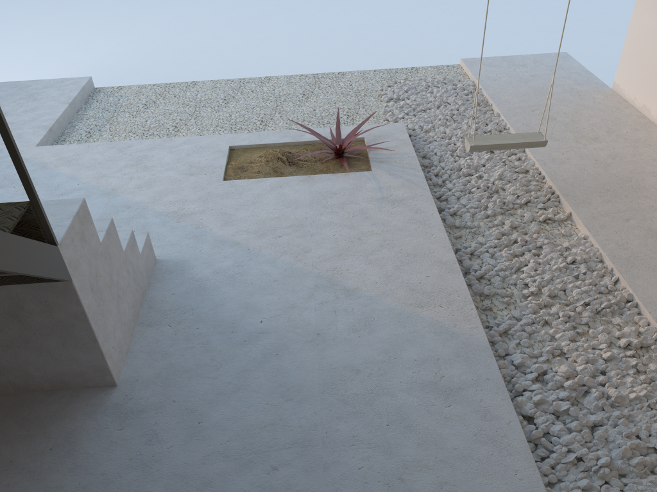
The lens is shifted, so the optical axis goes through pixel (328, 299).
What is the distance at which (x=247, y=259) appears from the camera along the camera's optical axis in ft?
10.2

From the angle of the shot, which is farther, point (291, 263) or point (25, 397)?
point (291, 263)

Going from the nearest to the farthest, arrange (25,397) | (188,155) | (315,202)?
1. (25,397)
2. (315,202)
3. (188,155)

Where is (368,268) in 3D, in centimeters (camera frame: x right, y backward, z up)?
(21, -300, 16)

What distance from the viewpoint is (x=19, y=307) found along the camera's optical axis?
214cm

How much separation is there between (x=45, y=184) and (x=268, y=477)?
2.92 metres

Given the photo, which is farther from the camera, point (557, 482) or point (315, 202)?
point (315, 202)

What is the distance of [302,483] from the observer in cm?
204

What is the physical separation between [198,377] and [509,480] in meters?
1.32

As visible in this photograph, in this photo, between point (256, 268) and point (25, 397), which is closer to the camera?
point (25, 397)

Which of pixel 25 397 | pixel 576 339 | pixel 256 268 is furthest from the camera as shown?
pixel 256 268

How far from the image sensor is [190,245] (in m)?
3.25

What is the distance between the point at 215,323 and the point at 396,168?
1.83m

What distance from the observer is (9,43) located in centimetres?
953

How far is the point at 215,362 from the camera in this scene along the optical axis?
2523 millimetres

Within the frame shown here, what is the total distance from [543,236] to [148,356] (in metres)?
2.30

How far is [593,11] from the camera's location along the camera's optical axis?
9370 millimetres

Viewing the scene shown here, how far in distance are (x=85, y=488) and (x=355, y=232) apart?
193 cm

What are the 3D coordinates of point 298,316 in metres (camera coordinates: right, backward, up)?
(-0.14, -2.73, -0.08)

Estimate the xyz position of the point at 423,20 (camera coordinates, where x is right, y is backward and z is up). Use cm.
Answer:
(157, -943, 464)

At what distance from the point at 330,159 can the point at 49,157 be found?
2.11 m

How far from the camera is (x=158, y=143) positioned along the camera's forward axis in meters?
4.35

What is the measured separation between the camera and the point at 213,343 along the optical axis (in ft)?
8.60
